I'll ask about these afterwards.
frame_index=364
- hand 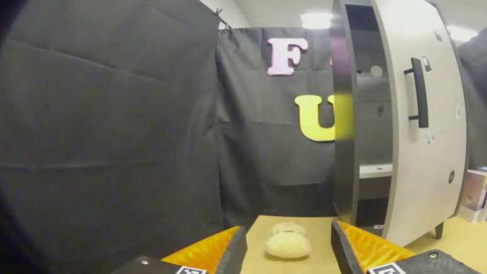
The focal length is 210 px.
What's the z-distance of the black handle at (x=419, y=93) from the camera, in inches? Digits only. 9.4
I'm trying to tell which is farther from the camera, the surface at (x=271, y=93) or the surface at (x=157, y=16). surface at (x=271, y=93)
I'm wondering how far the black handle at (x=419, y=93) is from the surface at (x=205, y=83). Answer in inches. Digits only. 40.7
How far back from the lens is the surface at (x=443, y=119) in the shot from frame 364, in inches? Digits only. 11.3
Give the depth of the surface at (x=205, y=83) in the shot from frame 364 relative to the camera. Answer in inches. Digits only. 43.2
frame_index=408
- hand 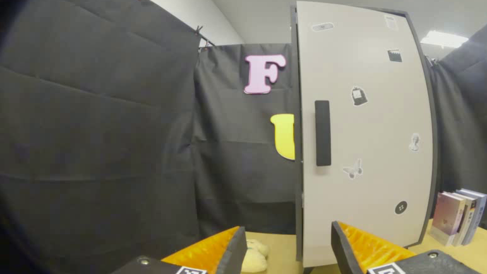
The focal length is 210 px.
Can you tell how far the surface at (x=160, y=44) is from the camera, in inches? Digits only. 40.4
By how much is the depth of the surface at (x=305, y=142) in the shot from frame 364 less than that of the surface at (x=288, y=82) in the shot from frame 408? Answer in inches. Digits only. 8.3
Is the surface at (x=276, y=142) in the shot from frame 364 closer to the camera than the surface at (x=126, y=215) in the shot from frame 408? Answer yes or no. no
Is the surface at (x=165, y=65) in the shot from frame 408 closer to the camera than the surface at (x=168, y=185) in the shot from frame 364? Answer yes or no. no
